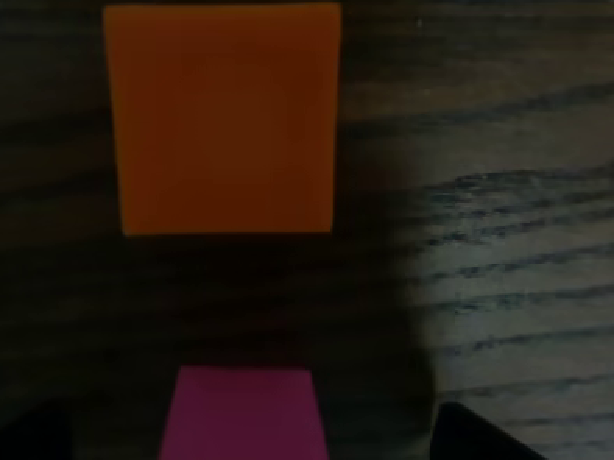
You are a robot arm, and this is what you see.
Aim at the orange cube at (222, 116) image vertical direction - up
fingertips → the magenta cube at (242, 440) - 18mm
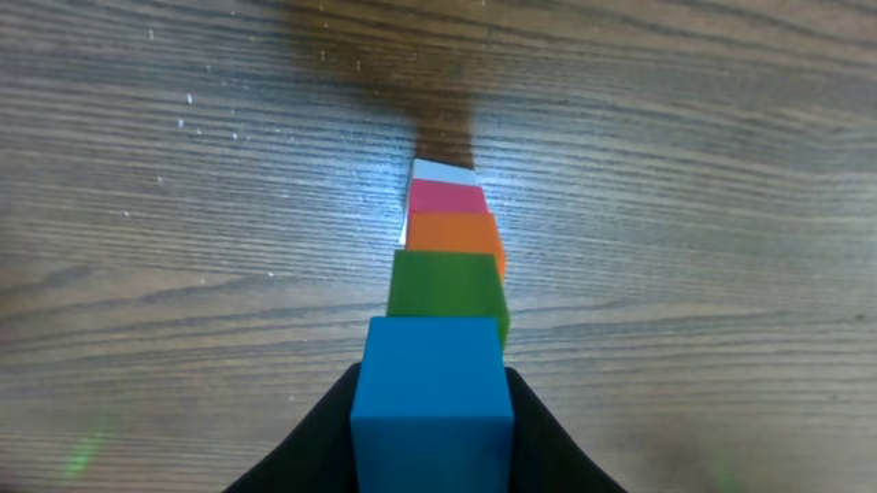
Aim at the blue cube at (430, 377) image vertical direction - up
fingertips → the green cube at (446, 286) - 23mm
